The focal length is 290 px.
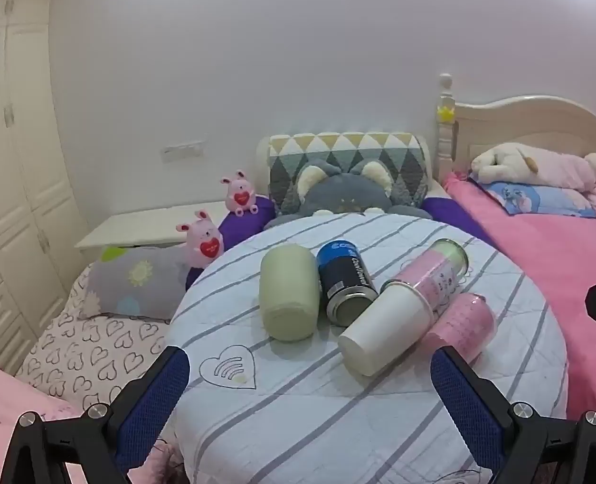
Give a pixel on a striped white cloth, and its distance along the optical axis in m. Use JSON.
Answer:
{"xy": [315, 427], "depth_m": 0.225}

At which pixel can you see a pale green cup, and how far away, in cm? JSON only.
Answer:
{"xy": [288, 296], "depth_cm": 31.2}

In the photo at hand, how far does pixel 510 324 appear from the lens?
0.968 feet

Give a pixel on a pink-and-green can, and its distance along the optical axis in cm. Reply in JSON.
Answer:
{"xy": [433, 273], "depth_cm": 32.0}

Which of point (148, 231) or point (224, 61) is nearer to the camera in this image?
point (224, 61)

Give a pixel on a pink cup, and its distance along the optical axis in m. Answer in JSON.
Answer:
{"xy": [459, 327], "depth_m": 0.246}

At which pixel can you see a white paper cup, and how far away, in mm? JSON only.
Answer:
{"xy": [383, 332], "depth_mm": 263}

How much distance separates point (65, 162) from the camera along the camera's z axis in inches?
56.51

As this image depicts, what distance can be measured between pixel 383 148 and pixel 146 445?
124.0cm

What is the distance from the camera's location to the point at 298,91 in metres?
1.19

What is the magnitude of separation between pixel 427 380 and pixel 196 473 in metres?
0.25

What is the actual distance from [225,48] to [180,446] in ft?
4.67

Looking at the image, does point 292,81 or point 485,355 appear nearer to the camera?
point 485,355

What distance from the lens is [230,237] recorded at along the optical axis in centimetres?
89.0

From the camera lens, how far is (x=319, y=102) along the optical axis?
3.958ft

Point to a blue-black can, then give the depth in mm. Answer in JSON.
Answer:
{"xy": [345, 284], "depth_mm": 323}

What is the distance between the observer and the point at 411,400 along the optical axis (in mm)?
237

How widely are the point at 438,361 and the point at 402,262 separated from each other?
36.9 centimetres

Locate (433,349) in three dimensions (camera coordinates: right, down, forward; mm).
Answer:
(139, 108, 262)

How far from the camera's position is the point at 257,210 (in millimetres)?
1050

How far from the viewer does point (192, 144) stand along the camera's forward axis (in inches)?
53.46

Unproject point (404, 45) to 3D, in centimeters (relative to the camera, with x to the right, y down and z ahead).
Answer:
(45.5, -87.7, 101.8)
